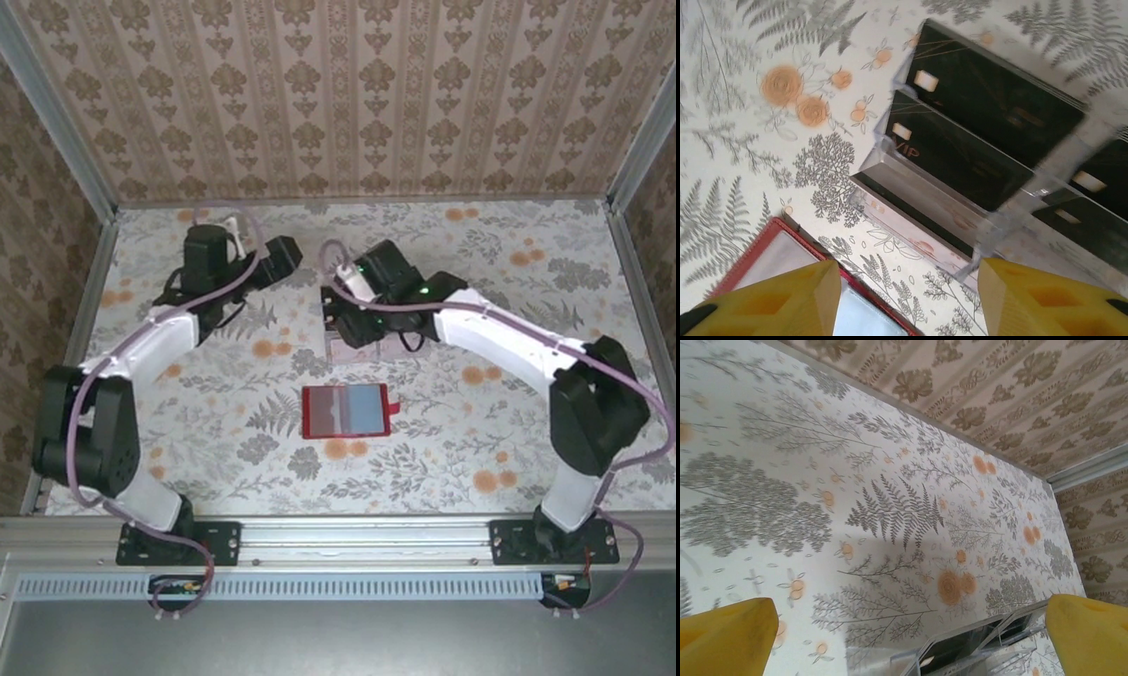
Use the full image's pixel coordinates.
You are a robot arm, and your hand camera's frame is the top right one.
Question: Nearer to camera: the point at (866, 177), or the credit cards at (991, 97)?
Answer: Of the point at (866, 177) and the credit cards at (991, 97), the lower depth value goes to the credit cards at (991, 97).

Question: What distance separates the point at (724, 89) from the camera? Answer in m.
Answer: The distance from the camera to the point at (724, 89) is 0.258 metres.

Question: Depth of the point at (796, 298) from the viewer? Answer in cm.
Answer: From the viewpoint of this photo, the point at (796, 298) is 6.7 centimetres away.

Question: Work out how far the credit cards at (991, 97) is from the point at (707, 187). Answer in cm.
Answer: Taking depth into account, the credit cards at (991, 97) and the point at (707, 187) are 25.2 centimetres apart.

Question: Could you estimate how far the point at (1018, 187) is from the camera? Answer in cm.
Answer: The distance between the lens and the point at (1018, 187) is 14.6 centimetres.

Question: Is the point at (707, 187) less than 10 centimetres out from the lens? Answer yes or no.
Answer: No

